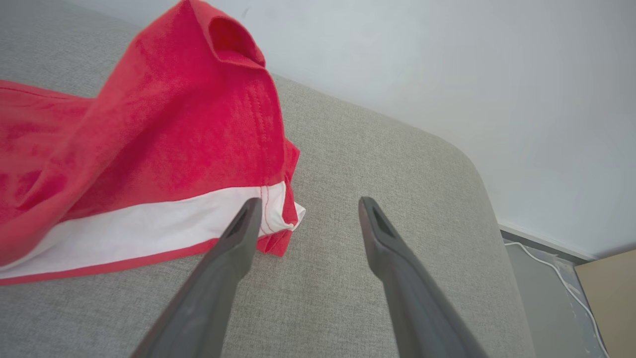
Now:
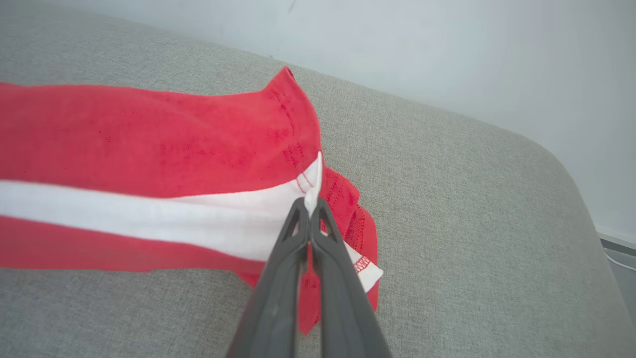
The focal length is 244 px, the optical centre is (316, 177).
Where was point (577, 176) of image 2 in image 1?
[495, 177]
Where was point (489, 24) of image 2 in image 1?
[411, 42]
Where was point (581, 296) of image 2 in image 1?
[468, 258]
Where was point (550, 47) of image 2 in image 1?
[461, 64]
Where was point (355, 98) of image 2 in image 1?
[292, 93]
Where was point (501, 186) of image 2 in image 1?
[410, 171]
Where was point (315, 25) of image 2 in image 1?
[266, 31]
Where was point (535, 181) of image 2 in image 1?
[441, 169]
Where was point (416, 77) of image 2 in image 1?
[355, 84]
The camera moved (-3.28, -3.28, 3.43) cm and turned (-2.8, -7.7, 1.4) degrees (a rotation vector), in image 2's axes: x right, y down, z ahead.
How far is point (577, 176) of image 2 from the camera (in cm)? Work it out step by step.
Same point in image 1: (495, 177)
Lens distortion: too large to triangulate
Depth by eye ≈ 45.0 cm
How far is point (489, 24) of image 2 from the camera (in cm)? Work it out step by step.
Same point in image 1: (411, 42)
Lens distortion: too large to triangulate
Depth by eye ≈ 29.8 cm
